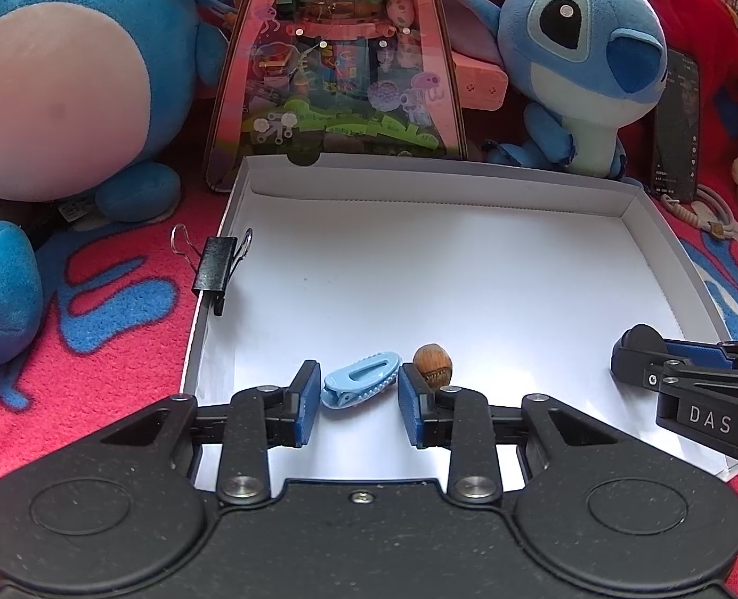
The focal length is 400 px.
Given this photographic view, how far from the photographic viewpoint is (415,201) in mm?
255

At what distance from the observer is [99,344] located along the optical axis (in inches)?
6.69

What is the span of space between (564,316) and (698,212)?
28.2 cm

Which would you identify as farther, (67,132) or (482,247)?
(482,247)

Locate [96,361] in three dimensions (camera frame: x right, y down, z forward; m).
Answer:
(-0.137, 0.033, 0.164)

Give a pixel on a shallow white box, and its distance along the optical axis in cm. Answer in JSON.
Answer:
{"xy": [651, 238], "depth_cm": 24.7}

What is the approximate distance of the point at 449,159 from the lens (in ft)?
0.816

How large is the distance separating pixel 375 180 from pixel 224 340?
0.447 ft

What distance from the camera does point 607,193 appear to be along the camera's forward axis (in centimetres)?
25.9

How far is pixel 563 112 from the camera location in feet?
0.755

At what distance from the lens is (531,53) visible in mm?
202

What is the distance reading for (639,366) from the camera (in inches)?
6.71

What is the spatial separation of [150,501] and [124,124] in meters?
0.204

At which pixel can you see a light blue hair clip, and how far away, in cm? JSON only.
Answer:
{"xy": [358, 386], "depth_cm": 16.2}

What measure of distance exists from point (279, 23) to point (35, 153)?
15.6 cm

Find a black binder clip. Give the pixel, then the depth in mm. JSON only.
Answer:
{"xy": [216, 268], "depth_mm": 167}

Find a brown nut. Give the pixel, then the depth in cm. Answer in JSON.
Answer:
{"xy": [432, 363], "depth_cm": 16.8}

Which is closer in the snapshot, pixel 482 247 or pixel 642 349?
pixel 642 349

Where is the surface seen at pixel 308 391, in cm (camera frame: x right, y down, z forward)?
(-2.0, 3.0, 12.6)

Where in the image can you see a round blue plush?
[44, 73]

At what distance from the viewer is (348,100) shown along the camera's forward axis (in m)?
0.221

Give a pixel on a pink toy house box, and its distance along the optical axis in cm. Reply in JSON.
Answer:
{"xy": [334, 57], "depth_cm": 20.1}

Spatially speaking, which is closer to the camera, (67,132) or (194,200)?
(67,132)
